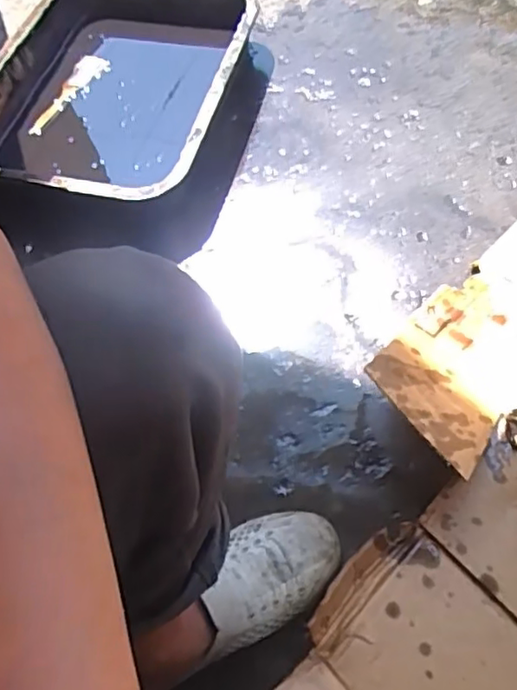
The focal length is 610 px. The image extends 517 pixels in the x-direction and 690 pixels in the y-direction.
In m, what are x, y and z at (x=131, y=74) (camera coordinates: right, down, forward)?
(-0.229, -0.490, 1.074)

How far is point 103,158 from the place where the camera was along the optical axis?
97.9cm

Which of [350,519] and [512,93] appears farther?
[512,93]

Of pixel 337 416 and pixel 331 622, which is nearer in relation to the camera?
pixel 331 622

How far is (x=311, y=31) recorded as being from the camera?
1.086 meters

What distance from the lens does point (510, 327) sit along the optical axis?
74.0 cm

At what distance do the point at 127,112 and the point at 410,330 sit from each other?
61.9 cm

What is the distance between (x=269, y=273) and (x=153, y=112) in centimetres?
37.7

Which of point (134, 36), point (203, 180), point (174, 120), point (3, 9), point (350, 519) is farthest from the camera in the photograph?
point (3, 9)

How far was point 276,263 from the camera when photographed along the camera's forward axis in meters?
0.872

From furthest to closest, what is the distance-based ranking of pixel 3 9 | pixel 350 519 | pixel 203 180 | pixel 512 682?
pixel 3 9 → pixel 203 180 → pixel 350 519 → pixel 512 682

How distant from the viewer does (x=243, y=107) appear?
3.374 feet

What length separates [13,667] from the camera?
0.188m

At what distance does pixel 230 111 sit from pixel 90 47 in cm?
33.4

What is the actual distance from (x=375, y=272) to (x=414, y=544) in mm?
354

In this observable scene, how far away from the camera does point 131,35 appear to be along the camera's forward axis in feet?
3.778

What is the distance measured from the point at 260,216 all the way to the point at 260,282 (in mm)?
118

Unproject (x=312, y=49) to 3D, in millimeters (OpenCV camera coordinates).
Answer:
(98, -547, 1064)

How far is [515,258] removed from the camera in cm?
77.9

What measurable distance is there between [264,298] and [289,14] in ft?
2.077

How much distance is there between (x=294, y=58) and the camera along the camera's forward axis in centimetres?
106.0

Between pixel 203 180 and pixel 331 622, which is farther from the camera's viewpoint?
pixel 203 180

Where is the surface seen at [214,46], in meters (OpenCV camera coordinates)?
(-0.086, -0.577, 1.126)
